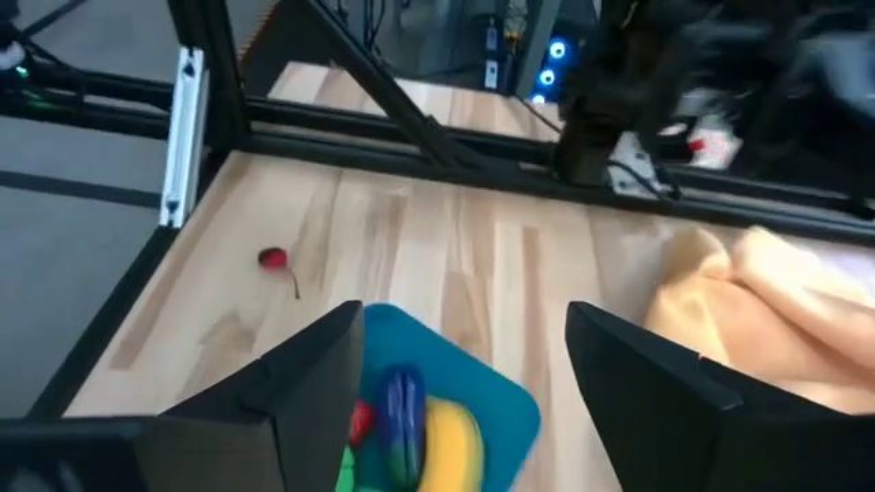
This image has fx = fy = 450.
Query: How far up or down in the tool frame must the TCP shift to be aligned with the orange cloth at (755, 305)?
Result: down 12.0 centimeters
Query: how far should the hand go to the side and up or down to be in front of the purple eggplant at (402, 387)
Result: left 3.1 centimeters / down 12.7 centimeters
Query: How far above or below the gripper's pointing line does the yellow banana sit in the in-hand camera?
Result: down 15.0 centimeters
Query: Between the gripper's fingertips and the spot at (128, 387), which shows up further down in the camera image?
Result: the spot at (128, 387)
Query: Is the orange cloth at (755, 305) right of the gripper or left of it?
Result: right
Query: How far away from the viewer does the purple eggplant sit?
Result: 27.9 centimeters
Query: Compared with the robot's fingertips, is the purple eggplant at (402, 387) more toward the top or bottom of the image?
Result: bottom
